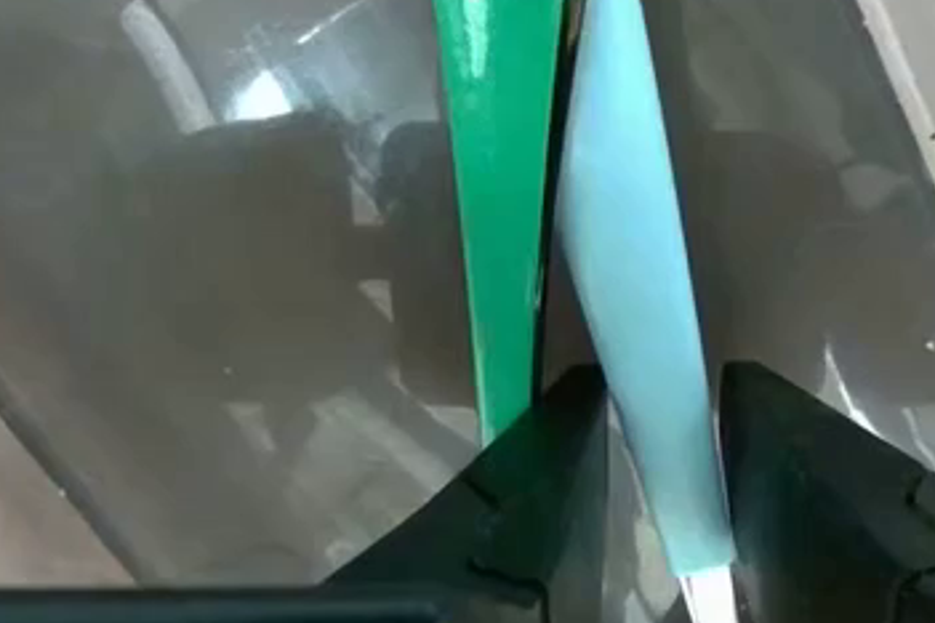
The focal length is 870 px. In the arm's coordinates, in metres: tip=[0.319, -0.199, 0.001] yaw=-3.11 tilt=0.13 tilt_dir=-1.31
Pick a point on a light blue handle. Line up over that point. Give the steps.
Light blue handle: pixel (624, 296)
Going straight down, the gripper lands at: (683, 413)
Offset right in the picture ≈ -0.007 m
Offset up in the picture ≈ 0.019 m
Picture right, in the arm's axes = (cos(yaw), sin(yaw)) = (cos(-3.11), sin(-3.11)) = (-1.000, -0.032)
Picture up, in the arm's axes = (-sin(yaw), cos(yaw)) = (0.032, -1.000)
Move = offset right × picture right + offset up × picture up = -0.007 × (-1.000, -0.032) + 0.019 × (0.032, -1.000) = (0.008, -0.019) m
Goal = tip + move = (0.319, -0.199) + (0.008, -0.019) = (0.327, -0.218) m
Distance to move = √(0.008² + (-0.019)²) = 0.021 m
Lined up already (within 0.02 m)? 0.021 ≥ 0.02, so no
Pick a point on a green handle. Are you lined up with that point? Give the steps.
Green handle: pixel (491, 83)
Going straight down, the gripper lands at: (683, 413)
Offset right in the picture ≈ -0.019 m
Offset up in the picture ≈ 0.041 m
Picture right, in the arm's axes = (cos(yaw), sin(yaw)) = (cos(-3.11), sin(-3.11)) = (-1.000, -0.032)
Picture up, in the arm's axes = (-sin(yaw), cos(yaw)) = (0.032, -1.000)
Move = offset right × picture right + offset up × picture up = -0.019 × (-1.000, -0.032) + 0.041 × (0.032, -1.000) = (0.020, -0.040) m
Goal = tip + move = (0.319, -0.199) + (0.020, -0.040) = (0.339, -0.239) m
Distance to move = √(0.020² + (-0.040)²) = 0.045 m
Lined up (within 0.02 m)? 0.045 ≥ 0.02, so no
